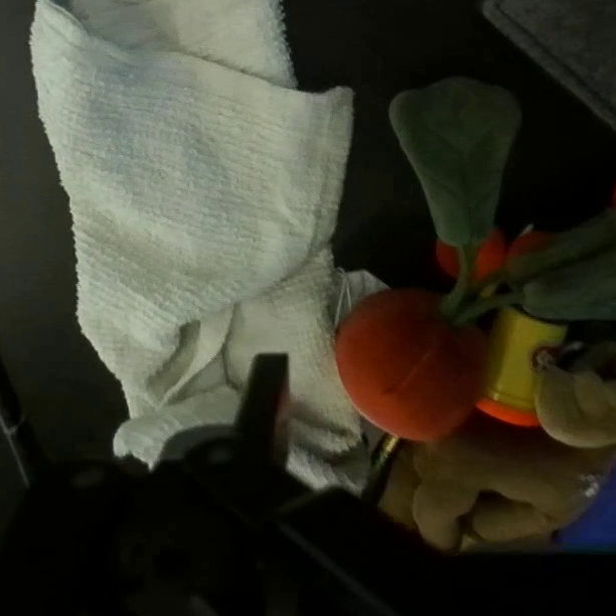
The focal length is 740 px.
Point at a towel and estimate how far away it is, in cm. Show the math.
Position in the image: (199, 150)
Edges: (72, 214), (337, 204)
Apparent span = √((337 - 72)² + (214 - 204)²) = 265 px
Actual span ≈ 13.1 cm
Distance from the camera = focal length × actual span / apparent span = 740 × 13.1 / 265 = 36.6 cm
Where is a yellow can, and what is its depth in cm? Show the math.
Position in the image: (526, 339)
Edges: (502, 420), (532, 318)
Apparent span = √((532 - 502)² + (420 - 318)²) = 106 px
Actual span ≈ 5.6 cm
Distance from the camera = focal length × actual span / apparent span = 740 × 5.6 / 106 = 39.1 cm
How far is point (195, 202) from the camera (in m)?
0.360
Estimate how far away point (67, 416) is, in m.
0.452
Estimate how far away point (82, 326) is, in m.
0.388
